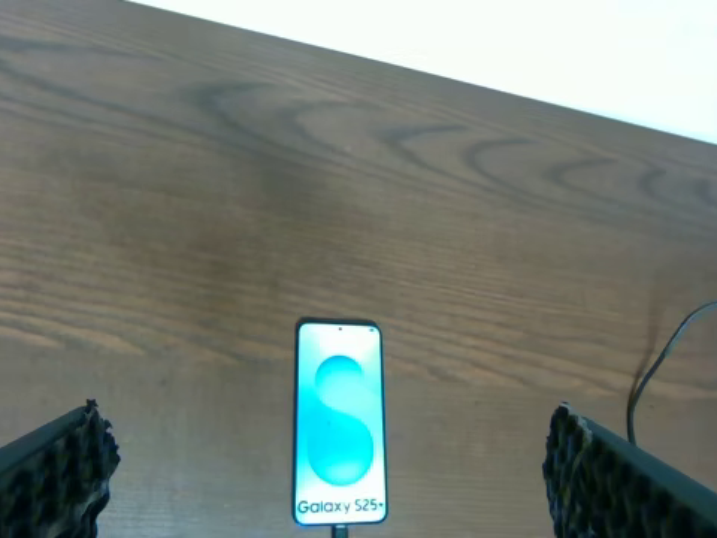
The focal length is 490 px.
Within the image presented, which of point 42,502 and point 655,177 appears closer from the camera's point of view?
point 42,502

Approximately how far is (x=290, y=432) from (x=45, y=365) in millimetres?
194

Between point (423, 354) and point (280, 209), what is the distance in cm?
18.9

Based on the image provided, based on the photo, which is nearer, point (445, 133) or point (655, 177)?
point (445, 133)

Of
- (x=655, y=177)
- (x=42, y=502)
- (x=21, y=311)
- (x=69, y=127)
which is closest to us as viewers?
(x=42, y=502)

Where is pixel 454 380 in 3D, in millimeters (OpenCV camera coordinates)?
(87, 102, 448)

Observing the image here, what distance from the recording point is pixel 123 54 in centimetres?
46.0

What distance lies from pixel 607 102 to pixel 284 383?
0.53 m

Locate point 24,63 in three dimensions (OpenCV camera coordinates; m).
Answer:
(-0.306, -0.189, 0.427)

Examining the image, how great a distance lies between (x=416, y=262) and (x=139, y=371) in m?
0.27

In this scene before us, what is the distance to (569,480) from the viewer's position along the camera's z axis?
0.10 metres

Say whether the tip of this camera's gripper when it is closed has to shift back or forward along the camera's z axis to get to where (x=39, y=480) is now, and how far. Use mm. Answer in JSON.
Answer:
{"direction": "back", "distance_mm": 19}

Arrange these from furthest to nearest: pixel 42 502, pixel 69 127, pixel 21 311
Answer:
1. pixel 69 127
2. pixel 21 311
3. pixel 42 502

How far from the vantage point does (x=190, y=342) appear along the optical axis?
0.39 m

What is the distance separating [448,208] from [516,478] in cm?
26.5

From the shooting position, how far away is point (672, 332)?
54.6 cm

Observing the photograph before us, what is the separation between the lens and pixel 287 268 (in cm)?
43.6

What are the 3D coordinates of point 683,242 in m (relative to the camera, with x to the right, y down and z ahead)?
(0.391, -0.031, 0.600)

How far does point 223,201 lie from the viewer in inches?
17.29

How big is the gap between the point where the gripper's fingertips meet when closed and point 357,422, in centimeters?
31.9

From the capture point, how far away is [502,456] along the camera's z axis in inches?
17.20

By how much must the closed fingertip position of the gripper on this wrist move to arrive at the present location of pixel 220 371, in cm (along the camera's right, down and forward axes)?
(-10.7, 4.9, 29.4)

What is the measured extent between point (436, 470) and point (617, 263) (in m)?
0.32

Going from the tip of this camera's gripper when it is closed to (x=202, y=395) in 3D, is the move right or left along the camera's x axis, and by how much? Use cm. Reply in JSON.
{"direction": "left", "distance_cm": 11.9}

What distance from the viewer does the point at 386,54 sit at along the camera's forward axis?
1.804 ft

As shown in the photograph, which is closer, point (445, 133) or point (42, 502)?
point (42, 502)

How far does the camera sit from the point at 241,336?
40.3 cm
